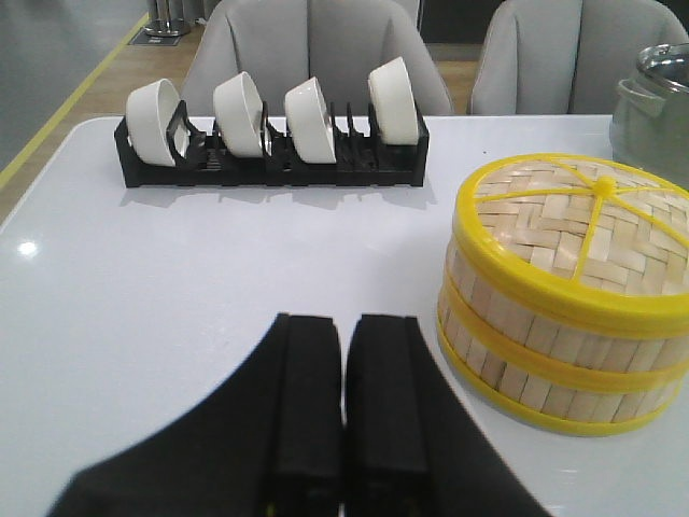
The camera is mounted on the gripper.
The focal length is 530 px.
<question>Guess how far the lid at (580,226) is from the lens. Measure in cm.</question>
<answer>40.5 cm</answer>
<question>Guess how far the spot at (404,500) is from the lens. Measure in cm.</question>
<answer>7.1 cm</answer>
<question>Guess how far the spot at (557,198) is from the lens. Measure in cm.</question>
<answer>43.4 cm</answer>
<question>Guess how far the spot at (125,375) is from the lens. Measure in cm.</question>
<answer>46.6 cm</answer>
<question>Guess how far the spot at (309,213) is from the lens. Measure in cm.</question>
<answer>67.5 cm</answer>
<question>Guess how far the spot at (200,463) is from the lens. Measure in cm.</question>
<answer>6.7 cm</answer>
